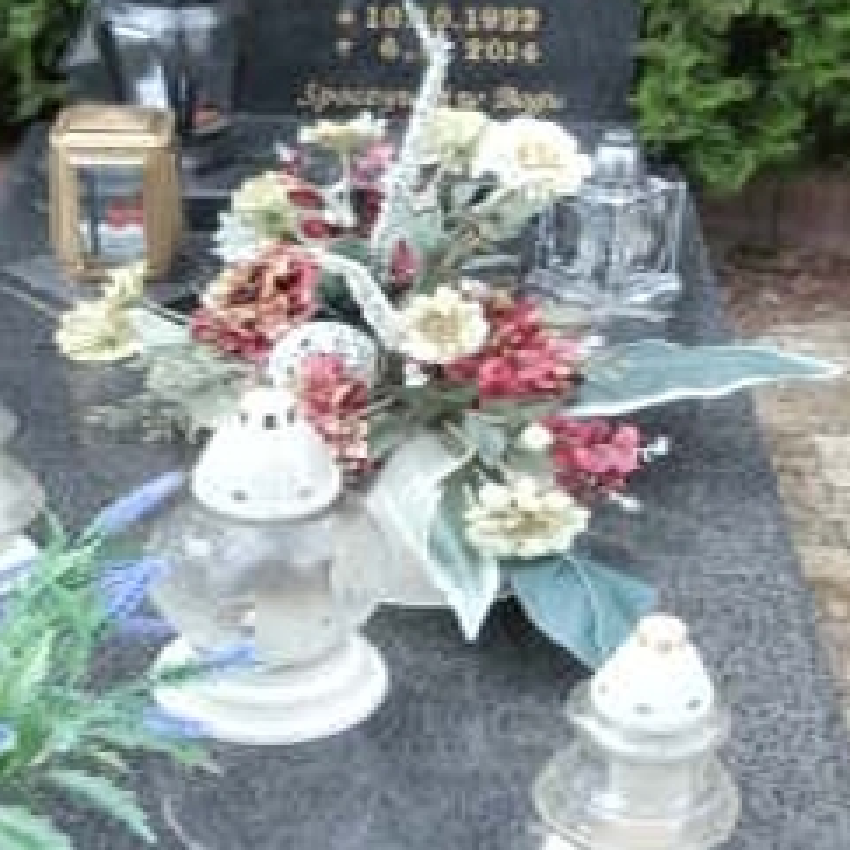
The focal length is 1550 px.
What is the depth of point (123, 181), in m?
1.99
